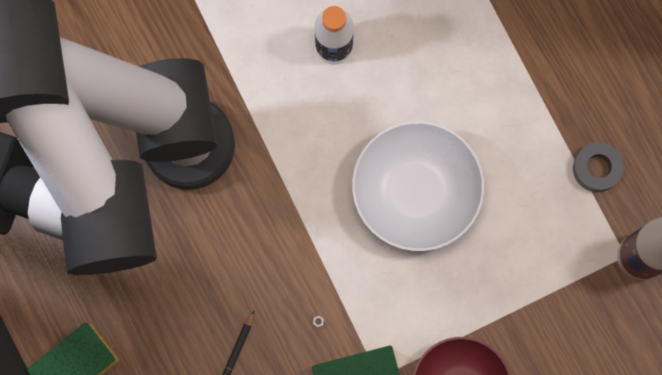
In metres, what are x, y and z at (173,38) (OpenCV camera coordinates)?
(-0.212, -0.200, 1.704)

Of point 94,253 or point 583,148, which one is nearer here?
point 94,253

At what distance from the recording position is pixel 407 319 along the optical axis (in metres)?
1.632

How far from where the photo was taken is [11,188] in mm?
1308

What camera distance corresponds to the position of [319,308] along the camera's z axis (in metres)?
1.635

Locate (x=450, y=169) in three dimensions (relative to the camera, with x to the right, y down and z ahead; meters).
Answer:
(0.156, -0.023, 1.659)

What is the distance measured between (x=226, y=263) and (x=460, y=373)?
333 mm

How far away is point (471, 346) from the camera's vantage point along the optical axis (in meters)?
1.606

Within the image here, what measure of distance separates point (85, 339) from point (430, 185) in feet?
1.593

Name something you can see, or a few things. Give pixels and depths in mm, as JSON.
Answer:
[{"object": "bowl", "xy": [418, 186], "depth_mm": 1660}]

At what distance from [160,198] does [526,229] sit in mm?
481

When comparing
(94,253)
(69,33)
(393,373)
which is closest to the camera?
(94,253)

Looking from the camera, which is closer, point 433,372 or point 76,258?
point 76,258

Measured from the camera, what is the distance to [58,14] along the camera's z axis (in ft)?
5.612

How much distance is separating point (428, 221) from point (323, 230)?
137 mm

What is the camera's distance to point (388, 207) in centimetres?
165.5

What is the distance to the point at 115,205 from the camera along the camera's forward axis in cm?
125.9

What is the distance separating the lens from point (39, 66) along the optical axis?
1172mm
